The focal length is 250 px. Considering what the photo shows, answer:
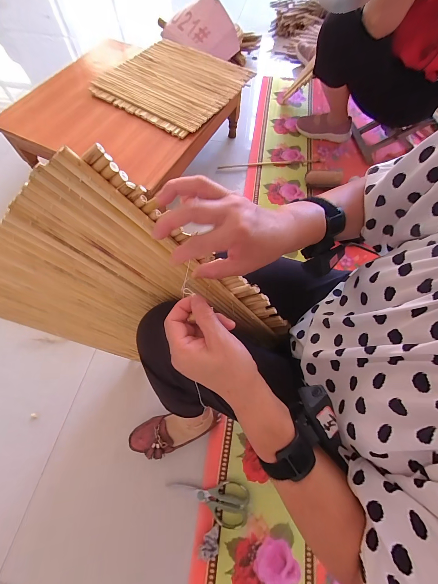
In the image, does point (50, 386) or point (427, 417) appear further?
point (50, 386)

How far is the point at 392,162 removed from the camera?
327 mm

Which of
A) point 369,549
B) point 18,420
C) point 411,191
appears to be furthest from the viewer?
point 18,420

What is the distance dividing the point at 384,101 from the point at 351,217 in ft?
3.165

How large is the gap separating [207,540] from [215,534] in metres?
0.023

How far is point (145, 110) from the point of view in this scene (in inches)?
34.07

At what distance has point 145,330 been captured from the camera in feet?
1.228

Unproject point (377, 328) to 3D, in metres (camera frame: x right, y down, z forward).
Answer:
(0.172, 0.040, 0.268)

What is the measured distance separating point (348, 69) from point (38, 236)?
3.627 feet

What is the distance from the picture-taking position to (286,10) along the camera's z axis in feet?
4.691

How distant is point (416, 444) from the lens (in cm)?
20.1

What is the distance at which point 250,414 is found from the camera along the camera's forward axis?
24.3cm

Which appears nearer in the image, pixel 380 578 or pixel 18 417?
pixel 380 578

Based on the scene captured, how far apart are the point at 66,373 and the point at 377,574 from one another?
2.601 feet

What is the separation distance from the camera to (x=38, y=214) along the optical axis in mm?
265

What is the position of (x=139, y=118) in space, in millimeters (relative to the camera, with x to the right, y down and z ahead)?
(-277, -609, 865)

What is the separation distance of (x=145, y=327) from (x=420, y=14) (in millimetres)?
1201

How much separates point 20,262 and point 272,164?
105.7cm

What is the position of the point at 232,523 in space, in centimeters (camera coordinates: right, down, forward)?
(3.3, 56.3, 60.0)

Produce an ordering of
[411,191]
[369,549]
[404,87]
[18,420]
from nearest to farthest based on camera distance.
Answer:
[369,549]
[411,191]
[18,420]
[404,87]

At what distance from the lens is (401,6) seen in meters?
0.706

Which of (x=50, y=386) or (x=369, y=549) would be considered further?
(x=50, y=386)

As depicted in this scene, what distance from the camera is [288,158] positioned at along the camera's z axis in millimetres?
1120
